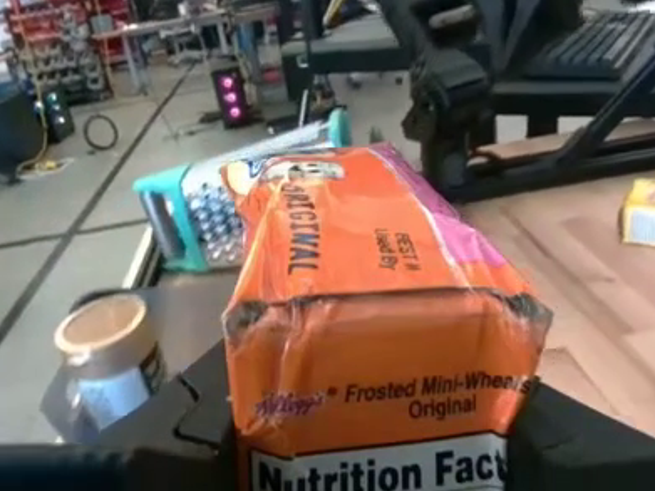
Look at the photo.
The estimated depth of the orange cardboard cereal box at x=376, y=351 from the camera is 0.06 meters.
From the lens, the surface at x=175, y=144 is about 4.04 meters away.
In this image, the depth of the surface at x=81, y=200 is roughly 3.33 meters.
